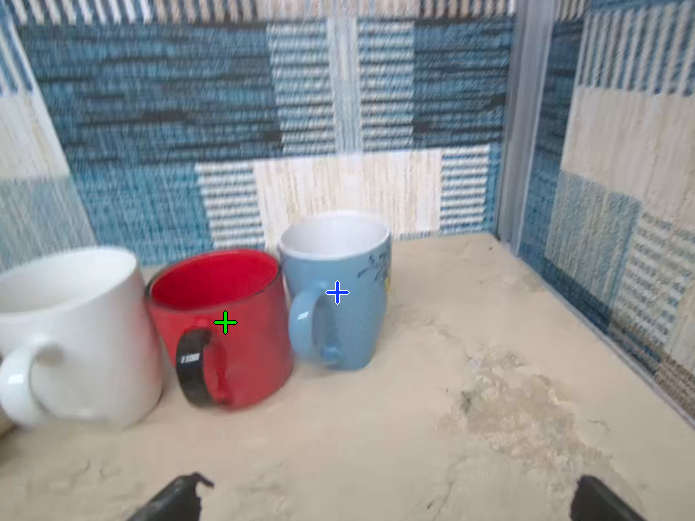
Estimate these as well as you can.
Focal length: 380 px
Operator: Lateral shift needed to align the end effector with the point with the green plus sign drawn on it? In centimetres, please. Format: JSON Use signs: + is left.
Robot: {"left_cm": 9.6}
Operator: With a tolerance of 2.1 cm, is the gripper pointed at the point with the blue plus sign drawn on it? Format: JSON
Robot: {"estimate": false}
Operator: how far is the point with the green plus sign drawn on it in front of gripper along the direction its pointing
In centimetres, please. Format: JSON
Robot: {"estimate_cm": 13.9}
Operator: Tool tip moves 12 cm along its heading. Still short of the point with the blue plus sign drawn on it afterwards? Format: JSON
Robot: {"estimate": true}
